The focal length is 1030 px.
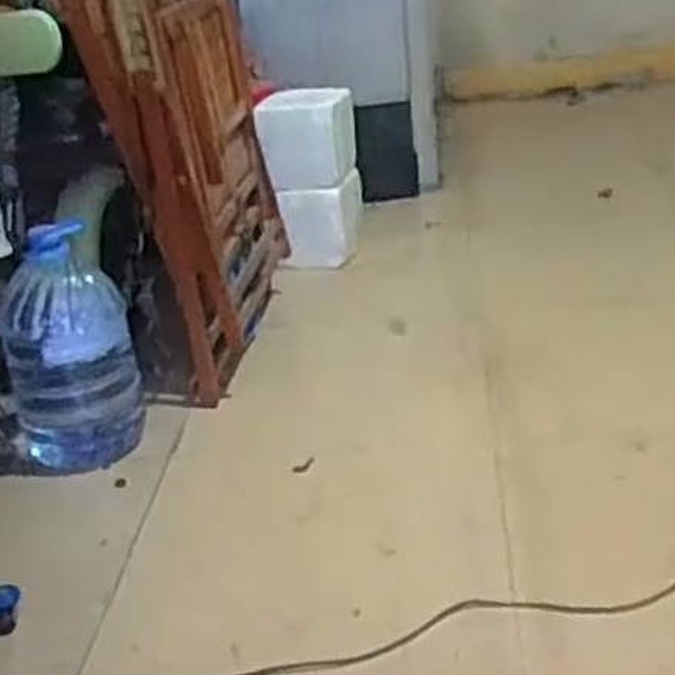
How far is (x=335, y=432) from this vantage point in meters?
1.950

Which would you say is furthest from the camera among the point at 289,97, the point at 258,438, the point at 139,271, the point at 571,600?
the point at 289,97

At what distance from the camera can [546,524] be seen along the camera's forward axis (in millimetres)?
1587

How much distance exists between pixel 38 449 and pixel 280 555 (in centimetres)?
61.0

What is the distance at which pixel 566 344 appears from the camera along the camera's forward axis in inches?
84.72

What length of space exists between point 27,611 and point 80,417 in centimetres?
49.0

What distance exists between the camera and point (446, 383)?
6.736 ft

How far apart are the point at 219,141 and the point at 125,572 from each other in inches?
36.22

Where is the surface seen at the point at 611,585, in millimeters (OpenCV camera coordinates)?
(378, 343, 1436)

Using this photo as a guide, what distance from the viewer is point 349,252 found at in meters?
2.738

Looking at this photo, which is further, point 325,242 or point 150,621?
point 325,242

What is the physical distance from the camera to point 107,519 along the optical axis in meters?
1.697

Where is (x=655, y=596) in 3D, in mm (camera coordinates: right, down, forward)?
(429, 351, 1411)

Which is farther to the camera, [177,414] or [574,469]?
[177,414]

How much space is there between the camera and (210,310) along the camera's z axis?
2.060 m

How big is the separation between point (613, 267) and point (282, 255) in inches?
31.78

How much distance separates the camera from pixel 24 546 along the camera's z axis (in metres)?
1.648

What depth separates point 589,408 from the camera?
6.299ft

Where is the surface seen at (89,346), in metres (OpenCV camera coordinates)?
(-0.449, 0.015, 1.829)

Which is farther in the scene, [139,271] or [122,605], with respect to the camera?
[139,271]

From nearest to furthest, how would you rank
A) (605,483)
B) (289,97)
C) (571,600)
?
1. (571,600)
2. (605,483)
3. (289,97)

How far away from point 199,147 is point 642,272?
44.67 inches

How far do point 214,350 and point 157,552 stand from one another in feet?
1.916
